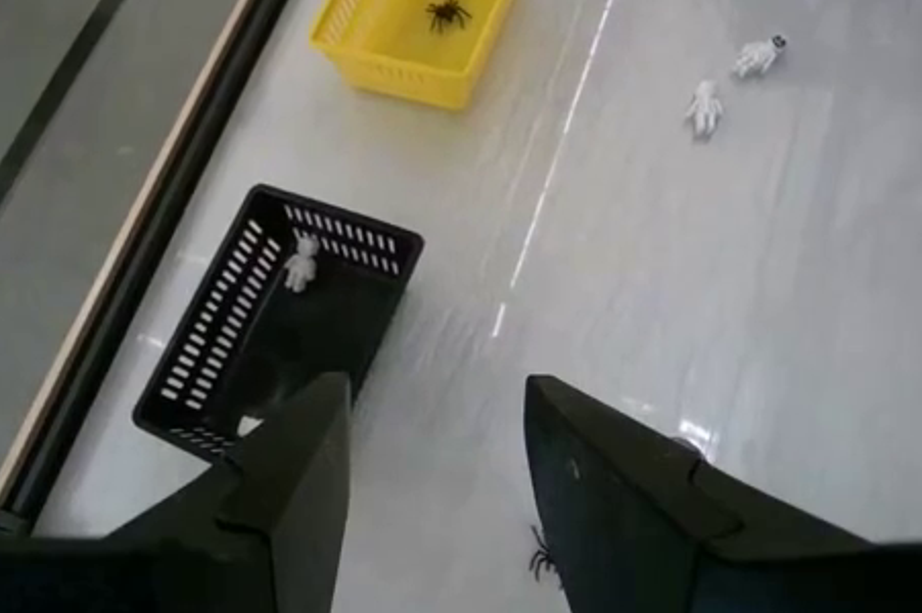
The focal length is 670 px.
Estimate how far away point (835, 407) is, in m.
0.34
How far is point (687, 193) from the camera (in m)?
0.40
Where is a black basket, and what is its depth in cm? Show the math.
Pixel: (262, 334)
Edge pixels: (196, 290), (365, 374)
Apparent size = √((365 - 196)² + (374 - 290)²) = 189 px
True size ≈ 11.0 cm
Distance = focal length × true size / apparent size = 670 × 11.0 / 189 = 39.0 cm
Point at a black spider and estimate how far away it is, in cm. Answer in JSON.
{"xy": [534, 567], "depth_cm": 34.7}
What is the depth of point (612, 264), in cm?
39.5
